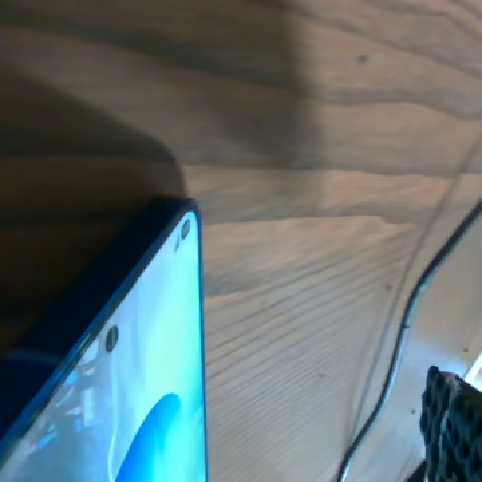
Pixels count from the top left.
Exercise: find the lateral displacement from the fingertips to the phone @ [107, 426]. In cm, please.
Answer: 2.8 centimetres to the left
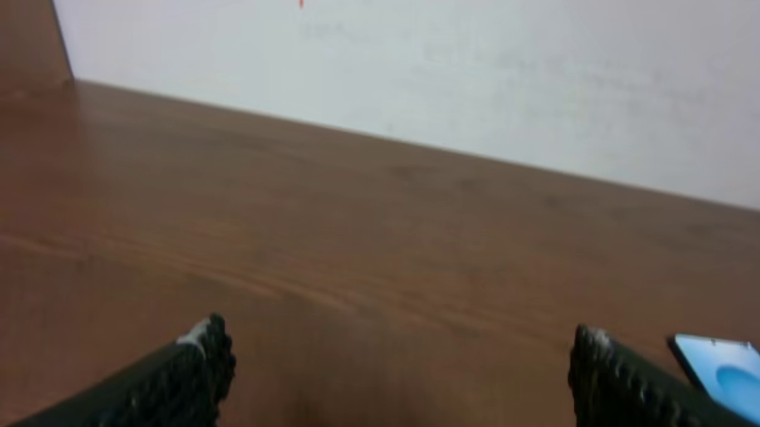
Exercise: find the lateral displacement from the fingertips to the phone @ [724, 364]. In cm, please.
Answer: 25.3 centimetres to the right
